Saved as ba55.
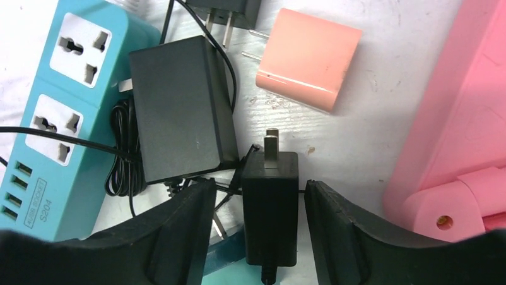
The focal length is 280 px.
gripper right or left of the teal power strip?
right

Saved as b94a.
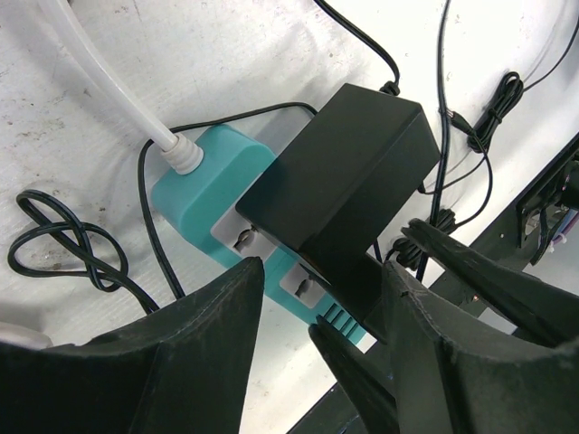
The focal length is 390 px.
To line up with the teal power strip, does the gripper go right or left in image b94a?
left

